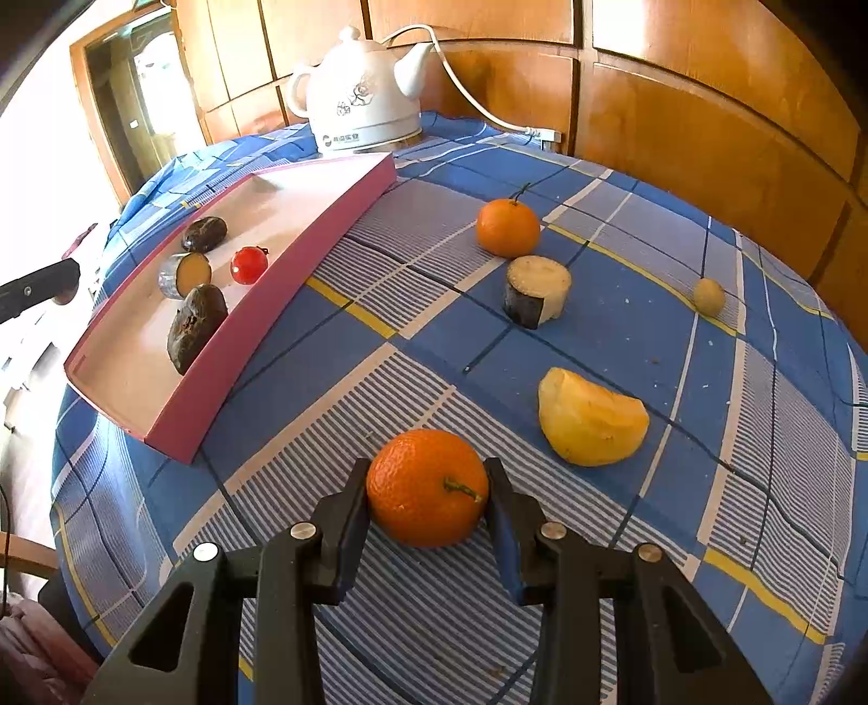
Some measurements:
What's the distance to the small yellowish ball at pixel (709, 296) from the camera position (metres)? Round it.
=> The depth is 0.16 m.
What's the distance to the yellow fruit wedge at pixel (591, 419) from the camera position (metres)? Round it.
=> The depth is 0.11 m.
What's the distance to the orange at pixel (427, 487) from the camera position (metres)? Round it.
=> The depth is 0.09 m.
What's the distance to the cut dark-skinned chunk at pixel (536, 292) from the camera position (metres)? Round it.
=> The depth is 0.15 m.
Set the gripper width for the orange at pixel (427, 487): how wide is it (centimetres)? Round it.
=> 4 cm, roughly.
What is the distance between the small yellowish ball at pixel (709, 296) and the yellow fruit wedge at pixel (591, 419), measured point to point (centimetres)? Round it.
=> Around 16 cm, point to point.
